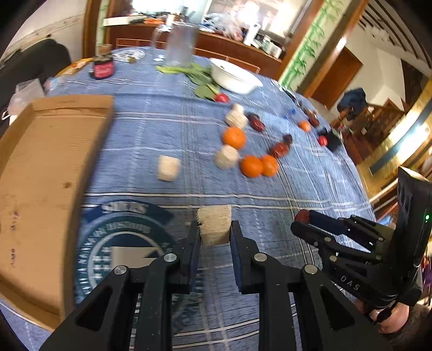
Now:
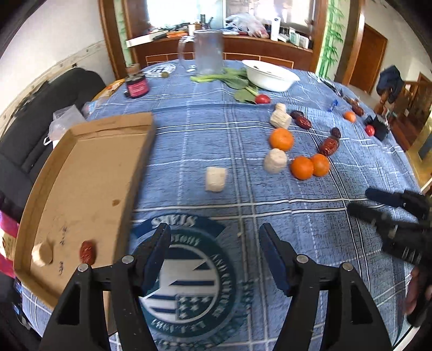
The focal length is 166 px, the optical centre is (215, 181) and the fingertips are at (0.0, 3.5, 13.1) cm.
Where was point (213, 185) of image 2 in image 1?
[165, 175]
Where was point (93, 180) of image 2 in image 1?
[46, 160]
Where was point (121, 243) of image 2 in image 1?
[72, 228]
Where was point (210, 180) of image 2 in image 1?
[163, 170]
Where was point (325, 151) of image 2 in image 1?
[275, 154]
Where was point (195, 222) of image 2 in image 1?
[146, 209]
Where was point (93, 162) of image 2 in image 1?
[48, 141]
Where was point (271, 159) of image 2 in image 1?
[223, 156]
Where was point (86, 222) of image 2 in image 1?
[36, 206]
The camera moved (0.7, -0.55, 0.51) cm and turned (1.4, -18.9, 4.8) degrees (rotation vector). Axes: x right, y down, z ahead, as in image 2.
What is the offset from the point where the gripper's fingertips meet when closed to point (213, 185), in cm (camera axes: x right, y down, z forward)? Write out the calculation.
Match in image 1: (165, 175)
Lens distortion: small
Corrected for the turn = (165, 175) rotated by (-1.4, 18.9, -4.8) degrees = (221, 181)
Disparity in x = 221 − 213 = 8 px, too small to triangulate
Depth by eye ≈ 18.1 cm
Right of the camera = (x − centre x) × depth / focal length = (213 − 215) × 18.1 / 166 = -0.2 cm
Down from the camera = (y − centre y) × depth / focal length = (185 − 181) × 18.1 / 166 = 0.4 cm
From the fingertips = (right, down, depth) − fingertips = (-0.2, 0.4, 18.1) − (0.0, 3.5, 13.1) = (-0.2, -3.1, 5.0) cm
Would the fingertips close on that exact spot? no
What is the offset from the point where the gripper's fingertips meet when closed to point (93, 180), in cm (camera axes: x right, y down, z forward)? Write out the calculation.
Match in image 1: (46, 160)
Lens distortion: too large to triangulate
Depth by eye ≈ 20.1 cm
Right of the camera ≈ -18.4 cm
Down from the camera ≈ -0.2 cm
From the fingertips = (right, down, depth) − fingertips = (-18.4, -0.2, 20.1) − (0.0, 3.5, 13.1) = (-18.4, -3.7, 7.0) cm
Would the fingertips close on that exact spot? no
